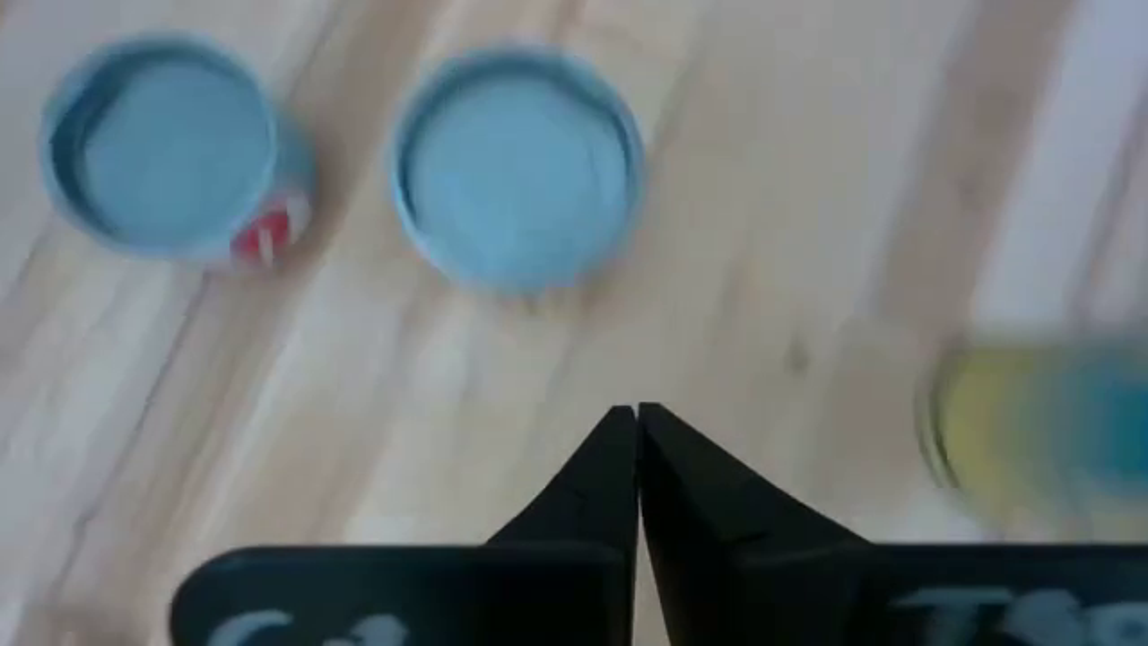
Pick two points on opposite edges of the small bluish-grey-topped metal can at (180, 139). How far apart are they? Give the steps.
True size ~ 6.0 cm
Edges: (163, 257), (196, 40)
Apparent size = sqrt((196 - 163)**2 + (257 - 40)**2) = 219 px
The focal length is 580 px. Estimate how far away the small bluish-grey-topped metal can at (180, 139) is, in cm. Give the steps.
Depth = focal length * true size / apparent size = 580 * 6.0 / 219 = 15.9 cm
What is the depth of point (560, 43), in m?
0.204
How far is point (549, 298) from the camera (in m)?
0.199
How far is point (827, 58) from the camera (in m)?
0.210
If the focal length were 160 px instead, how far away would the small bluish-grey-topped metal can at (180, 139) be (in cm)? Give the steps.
Depth = focal length * true size / apparent size = 160 * 6.0 / 219 = 4.4 cm
